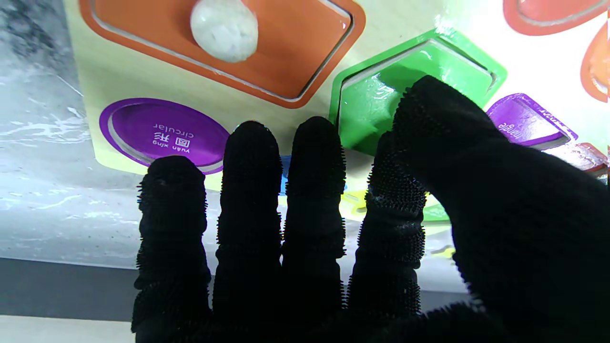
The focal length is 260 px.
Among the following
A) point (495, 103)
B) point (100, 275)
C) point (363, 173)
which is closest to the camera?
point (495, 103)

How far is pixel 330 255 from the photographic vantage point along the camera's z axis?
10.1cm

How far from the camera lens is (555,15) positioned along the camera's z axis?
0.062m

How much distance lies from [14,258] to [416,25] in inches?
18.15

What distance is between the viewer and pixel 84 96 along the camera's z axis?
8.3 centimetres

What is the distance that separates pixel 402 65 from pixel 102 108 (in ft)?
0.320

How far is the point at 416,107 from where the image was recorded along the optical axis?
0.074m

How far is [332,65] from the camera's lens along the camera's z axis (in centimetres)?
7.4

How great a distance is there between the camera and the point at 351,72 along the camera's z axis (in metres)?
0.076

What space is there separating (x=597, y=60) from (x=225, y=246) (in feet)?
0.433

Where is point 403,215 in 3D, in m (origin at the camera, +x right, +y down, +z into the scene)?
(0.040, 0.016, 0.103)

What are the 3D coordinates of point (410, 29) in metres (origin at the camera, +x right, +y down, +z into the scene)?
(0.027, -0.036, 0.064)

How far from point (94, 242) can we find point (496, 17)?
1.071 ft

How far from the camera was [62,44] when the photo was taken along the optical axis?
72mm

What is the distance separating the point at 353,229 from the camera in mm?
218

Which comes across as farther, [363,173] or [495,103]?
[363,173]

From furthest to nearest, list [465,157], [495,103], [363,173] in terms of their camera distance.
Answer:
[363,173], [495,103], [465,157]

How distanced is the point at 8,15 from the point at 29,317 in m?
0.389

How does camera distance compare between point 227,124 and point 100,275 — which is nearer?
point 227,124

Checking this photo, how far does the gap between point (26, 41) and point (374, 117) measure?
0.107 metres

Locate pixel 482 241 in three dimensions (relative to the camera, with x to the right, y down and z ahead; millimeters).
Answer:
(37, 14, 53)

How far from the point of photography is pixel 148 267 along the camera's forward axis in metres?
0.101

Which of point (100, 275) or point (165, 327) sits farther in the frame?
point (100, 275)
